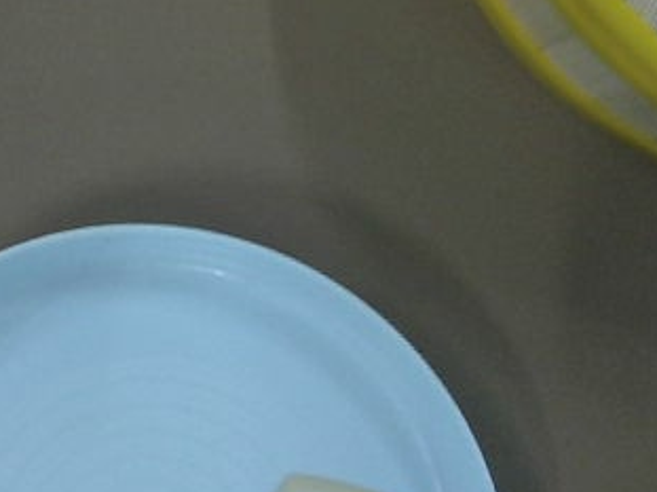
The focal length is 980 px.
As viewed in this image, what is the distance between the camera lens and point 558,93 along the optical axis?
256mm

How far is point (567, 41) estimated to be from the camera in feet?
0.707

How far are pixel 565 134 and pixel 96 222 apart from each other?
0.127 meters

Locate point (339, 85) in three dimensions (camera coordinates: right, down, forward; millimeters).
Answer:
(3, -43, 261)

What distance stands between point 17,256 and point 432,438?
11.5cm

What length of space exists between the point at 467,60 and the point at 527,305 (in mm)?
67

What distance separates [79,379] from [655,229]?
15.8cm

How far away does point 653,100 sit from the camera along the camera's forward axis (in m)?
0.206

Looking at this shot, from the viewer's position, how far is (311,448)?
264mm

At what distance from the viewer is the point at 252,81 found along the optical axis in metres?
0.260

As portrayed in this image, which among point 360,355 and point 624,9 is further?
point 360,355

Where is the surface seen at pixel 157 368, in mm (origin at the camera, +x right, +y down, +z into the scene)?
(-46, 33, 263)

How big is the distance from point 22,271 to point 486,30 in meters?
0.137

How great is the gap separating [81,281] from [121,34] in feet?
0.220

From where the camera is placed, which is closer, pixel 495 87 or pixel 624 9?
pixel 624 9

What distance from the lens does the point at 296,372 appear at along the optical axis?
262mm

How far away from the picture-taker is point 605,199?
26.5 centimetres

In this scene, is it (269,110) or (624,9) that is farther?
(269,110)

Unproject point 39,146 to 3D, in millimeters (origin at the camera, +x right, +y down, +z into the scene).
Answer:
(-78, -27, 261)

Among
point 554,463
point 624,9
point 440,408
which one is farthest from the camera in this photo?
point 554,463

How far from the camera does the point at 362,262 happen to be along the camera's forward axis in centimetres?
26.4

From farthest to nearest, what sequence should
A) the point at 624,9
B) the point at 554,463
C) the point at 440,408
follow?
the point at 554,463 → the point at 440,408 → the point at 624,9

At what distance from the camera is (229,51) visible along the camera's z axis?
260 mm
